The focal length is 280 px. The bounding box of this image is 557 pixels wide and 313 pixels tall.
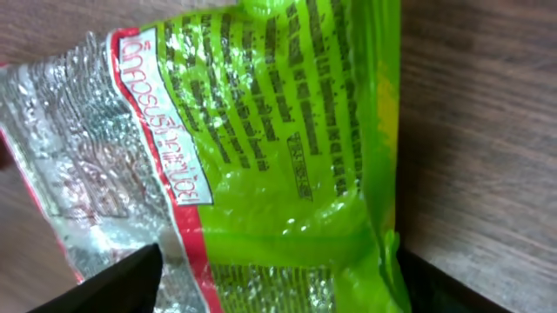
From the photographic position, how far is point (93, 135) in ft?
0.31

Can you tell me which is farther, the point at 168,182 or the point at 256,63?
the point at 168,182

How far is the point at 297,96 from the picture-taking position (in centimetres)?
7.0

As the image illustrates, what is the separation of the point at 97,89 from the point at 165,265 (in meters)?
0.06

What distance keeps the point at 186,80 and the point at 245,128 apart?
0.02m

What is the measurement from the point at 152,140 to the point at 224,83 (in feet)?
0.10

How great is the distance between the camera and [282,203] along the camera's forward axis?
8.2 centimetres

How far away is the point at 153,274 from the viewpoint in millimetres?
88

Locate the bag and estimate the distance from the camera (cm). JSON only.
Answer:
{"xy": [261, 130], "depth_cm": 7.5}

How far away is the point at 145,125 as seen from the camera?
8.4cm

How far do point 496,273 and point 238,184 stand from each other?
0.08 meters

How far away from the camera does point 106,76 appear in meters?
0.08

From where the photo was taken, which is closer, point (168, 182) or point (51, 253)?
point (168, 182)

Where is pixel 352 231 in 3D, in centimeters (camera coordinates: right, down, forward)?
(2.2, 2.2, 8.0)

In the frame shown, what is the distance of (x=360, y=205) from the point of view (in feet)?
0.25

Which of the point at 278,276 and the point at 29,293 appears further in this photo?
the point at 29,293

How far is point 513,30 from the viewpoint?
0.209ft

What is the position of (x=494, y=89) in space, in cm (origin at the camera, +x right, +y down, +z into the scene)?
(5.4, -1.6, 6.9)
